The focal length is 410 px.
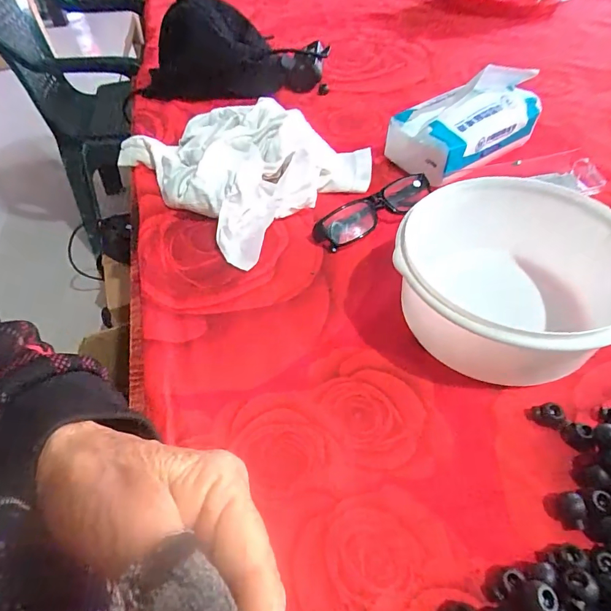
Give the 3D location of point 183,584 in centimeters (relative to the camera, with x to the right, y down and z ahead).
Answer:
(-4.1, 9.4, 13.9)

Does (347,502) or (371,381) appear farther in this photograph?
(371,381)

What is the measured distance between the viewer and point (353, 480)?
10.40 inches

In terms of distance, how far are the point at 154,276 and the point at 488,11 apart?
0.952 meters

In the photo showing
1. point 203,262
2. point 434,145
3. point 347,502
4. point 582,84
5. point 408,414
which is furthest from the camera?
point 582,84

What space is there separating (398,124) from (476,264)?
0.653ft

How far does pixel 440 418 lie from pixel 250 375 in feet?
0.463

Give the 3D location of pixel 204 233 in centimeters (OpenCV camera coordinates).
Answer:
(-10.1, -7.2, 41.6)

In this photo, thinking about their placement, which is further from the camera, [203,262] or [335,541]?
[203,262]

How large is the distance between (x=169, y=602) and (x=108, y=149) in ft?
3.265

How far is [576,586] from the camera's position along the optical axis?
0.208 metres

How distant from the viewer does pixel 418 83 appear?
2.119 feet

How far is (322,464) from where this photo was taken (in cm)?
27.1

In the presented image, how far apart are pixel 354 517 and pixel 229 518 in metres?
0.115

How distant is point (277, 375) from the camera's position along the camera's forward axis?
1.032 feet

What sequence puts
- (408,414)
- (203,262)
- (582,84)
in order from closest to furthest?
(408,414) → (203,262) → (582,84)

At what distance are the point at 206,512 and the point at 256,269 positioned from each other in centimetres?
25.0

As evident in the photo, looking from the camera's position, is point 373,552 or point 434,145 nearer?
point 373,552

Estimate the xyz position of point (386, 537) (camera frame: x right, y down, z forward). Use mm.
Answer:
(47, 136, 243)

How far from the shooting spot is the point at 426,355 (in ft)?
1.052

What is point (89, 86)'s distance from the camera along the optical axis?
3.513 feet

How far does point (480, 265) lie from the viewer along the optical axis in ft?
1.245

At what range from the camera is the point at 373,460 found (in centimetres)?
27.3
